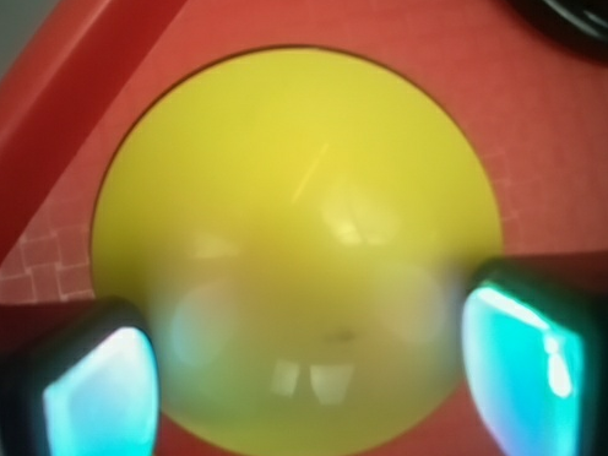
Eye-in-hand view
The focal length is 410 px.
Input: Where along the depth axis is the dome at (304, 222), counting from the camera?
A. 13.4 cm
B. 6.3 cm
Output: B
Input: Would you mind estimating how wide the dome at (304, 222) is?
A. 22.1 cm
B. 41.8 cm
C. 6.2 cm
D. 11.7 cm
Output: C
